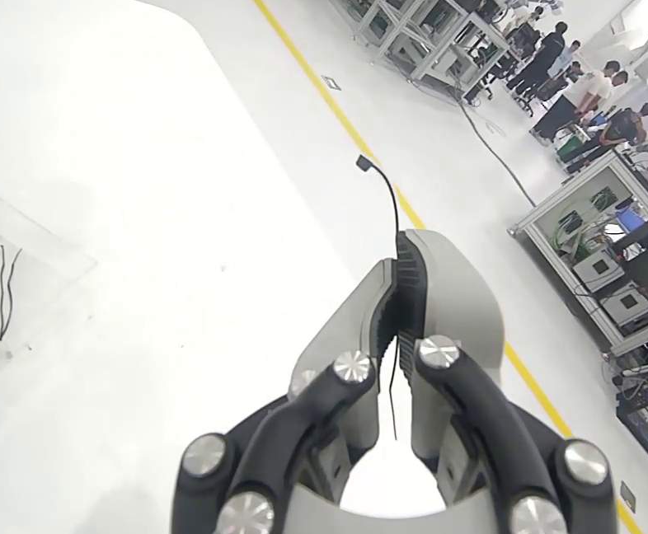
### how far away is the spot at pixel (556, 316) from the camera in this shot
Estimated at 261.7 cm.

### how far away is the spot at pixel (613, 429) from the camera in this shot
Estimated at 216.0 cm.

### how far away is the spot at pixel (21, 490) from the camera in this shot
Estimated at 26.3 cm.

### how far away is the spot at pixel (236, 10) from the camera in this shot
Estimated at 256.0 cm.

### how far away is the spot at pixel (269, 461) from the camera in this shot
Estimated at 6.9 cm.

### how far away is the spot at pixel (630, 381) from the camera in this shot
Estimated at 242.6 cm.

